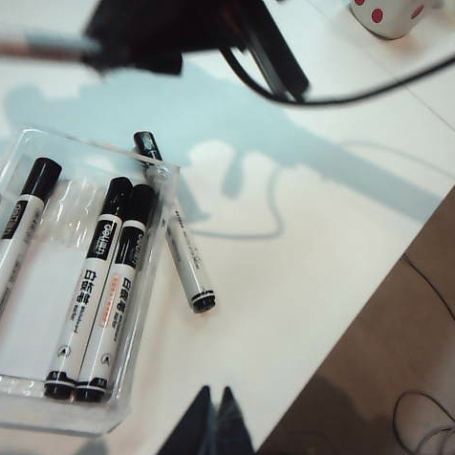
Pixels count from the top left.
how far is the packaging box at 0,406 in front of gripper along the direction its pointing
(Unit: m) Roughly 0.072 metres.
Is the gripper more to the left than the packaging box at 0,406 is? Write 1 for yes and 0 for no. 0
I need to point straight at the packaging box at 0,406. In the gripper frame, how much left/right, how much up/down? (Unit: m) Left 0.111 metres; down 0.091 metres.
